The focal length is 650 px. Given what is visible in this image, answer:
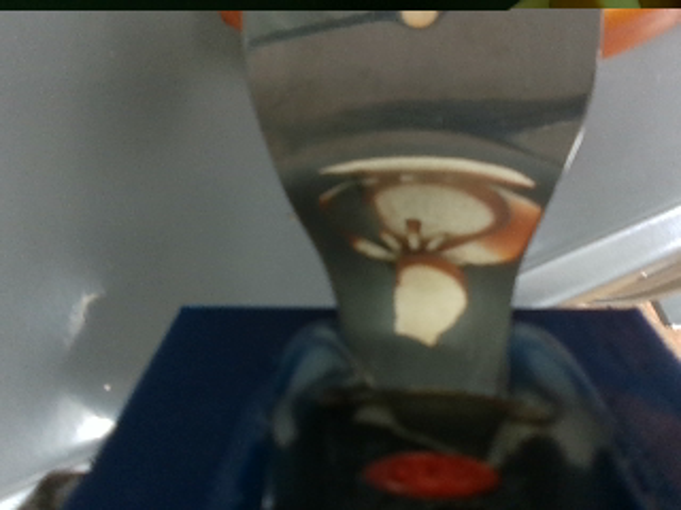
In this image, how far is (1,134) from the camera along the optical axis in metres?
0.132

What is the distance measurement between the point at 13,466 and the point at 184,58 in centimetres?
9.0

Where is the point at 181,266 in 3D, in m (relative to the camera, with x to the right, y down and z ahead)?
(-0.035, 0.003, 0.134)

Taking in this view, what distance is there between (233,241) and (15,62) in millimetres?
56

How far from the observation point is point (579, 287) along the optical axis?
14.1 cm

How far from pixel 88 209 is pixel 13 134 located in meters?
0.021

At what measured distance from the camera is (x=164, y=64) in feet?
0.434

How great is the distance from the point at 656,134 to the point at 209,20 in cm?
9.5

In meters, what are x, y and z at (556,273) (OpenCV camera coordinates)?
(0.044, 0.004, 0.139)

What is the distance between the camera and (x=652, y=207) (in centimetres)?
14.0

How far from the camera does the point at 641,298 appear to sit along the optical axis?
233mm

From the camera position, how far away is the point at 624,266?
0.141 metres

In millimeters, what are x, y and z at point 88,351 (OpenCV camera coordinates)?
(-54, 20, 134)

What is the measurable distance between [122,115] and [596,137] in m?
0.097

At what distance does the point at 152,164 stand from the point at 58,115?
0.068 feet

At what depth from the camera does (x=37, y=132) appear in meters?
0.132

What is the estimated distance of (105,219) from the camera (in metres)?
0.133

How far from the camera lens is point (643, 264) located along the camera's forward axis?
14.2 centimetres
